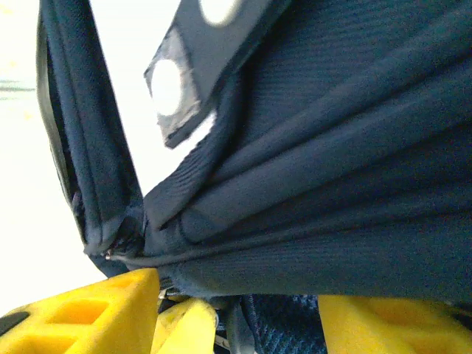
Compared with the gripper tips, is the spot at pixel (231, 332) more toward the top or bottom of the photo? bottom
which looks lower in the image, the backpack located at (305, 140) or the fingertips the fingertips
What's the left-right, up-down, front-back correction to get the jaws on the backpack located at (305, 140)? 1.2 cm right, 5.5 cm up and 1.7 cm back
